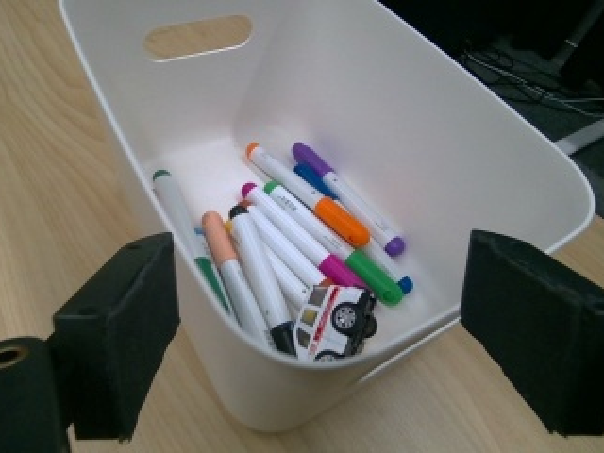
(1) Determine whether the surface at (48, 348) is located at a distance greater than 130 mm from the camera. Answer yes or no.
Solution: no
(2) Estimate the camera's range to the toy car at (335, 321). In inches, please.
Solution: 10.6 in
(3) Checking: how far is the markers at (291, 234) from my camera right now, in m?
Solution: 0.311 m
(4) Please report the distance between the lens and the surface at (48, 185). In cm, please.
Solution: 31.4 cm
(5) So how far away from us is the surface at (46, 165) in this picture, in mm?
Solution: 326 mm
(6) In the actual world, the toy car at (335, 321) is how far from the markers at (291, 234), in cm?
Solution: 7.6 cm
